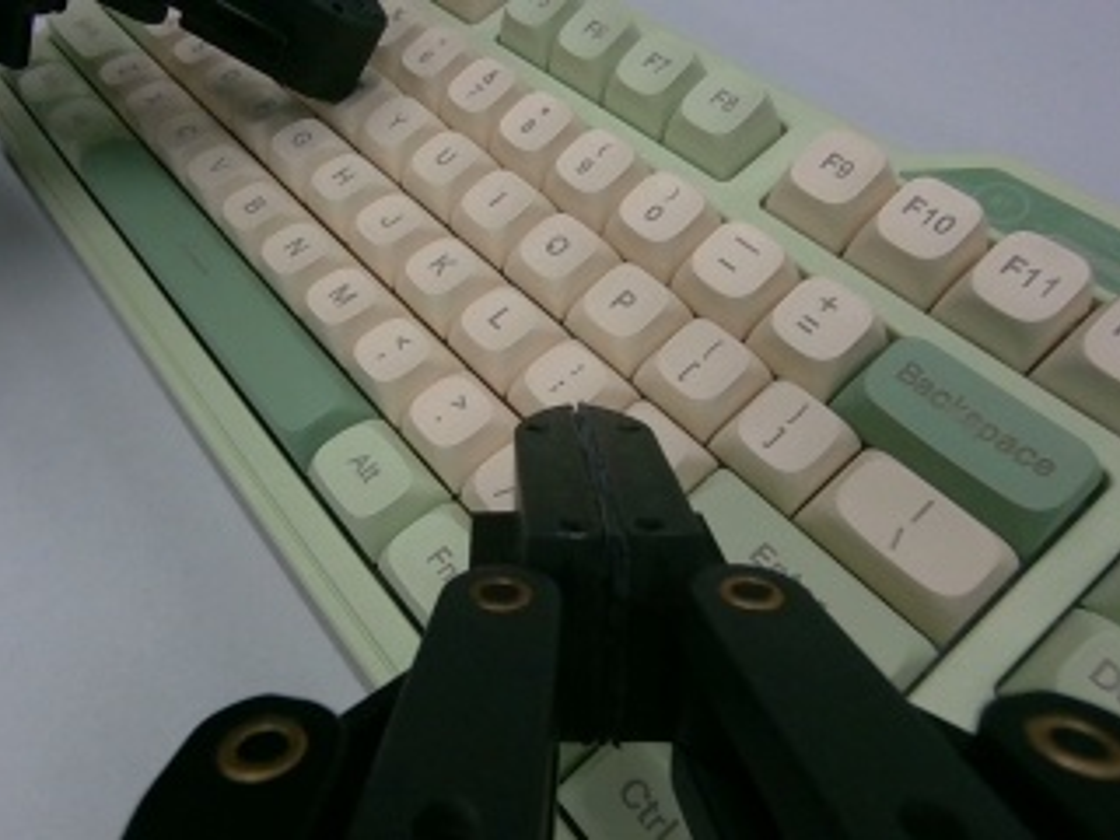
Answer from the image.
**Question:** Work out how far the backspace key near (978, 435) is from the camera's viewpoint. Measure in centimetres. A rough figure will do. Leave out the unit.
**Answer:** 11

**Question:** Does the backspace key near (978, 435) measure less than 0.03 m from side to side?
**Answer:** Yes.

